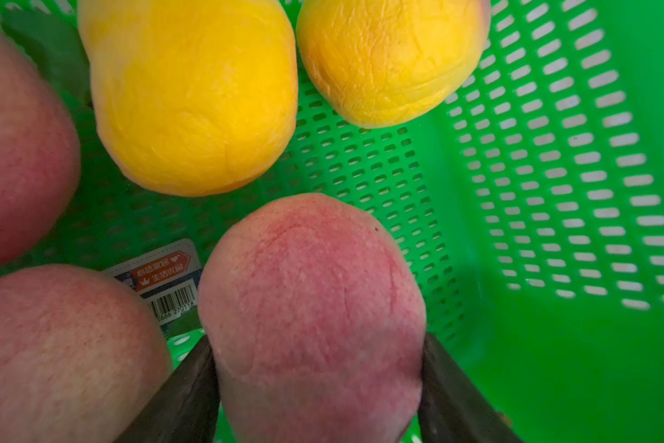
In the direction the fingers point, how far is the green basket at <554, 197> ahead of the jaws (inches)? about 2.3 in
what is distance of the blushed yellow-orange peach at <395, 13> to the camera
Measure in inches. about 3.9 in
Horizontal and vertical move so the jaws point at the green basket (inches)? right by 4.4 in; up by 0.8 in
If I wanted my jaws lined up with the blushed yellow-orange peach at <395, 13>, how far would I slide sideways (inches)? right by 1.1 in
